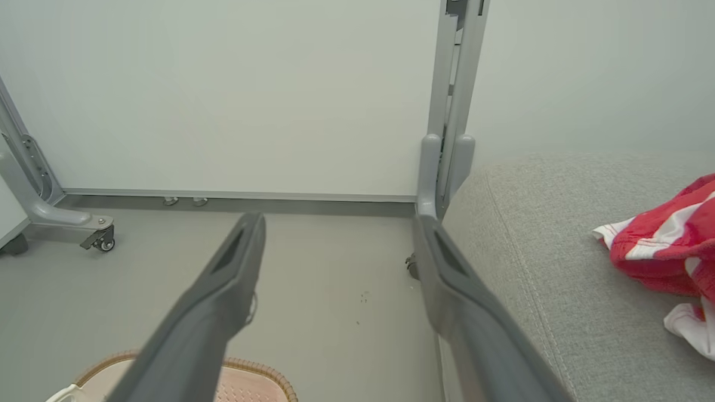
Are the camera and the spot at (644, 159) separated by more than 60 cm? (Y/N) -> N
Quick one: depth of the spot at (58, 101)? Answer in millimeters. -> 764 mm
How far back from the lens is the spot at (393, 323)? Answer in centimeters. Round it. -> 69 cm
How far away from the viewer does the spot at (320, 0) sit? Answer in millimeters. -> 645 mm
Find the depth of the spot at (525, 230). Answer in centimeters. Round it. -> 39 cm
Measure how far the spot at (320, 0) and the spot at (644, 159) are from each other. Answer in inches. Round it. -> 21 in
